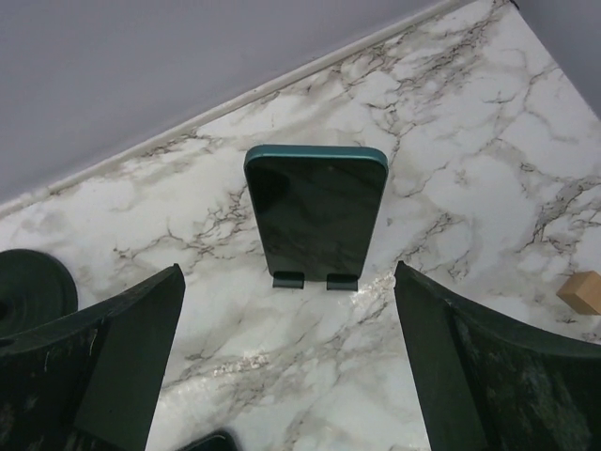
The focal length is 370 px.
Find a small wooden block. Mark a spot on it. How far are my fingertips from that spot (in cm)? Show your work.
Where the fingertips would meet: pixel (287, 276), depth ≈ 14.9 cm
Small wooden block: pixel (582, 291), depth ≈ 28.7 cm
Forward = object depth - fingertip depth = 28.7 - 14.9 = 13.8 cm
Right of the fingertips ≈ 22.6 cm
Down from the fingertips ≈ 3.1 cm
Total distance = √(forward² + right² + down²) = √(13.8² + 22.6² + 3.1²) = 26.7 cm
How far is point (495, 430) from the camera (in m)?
0.071
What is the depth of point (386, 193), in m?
0.338
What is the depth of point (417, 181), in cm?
33.9
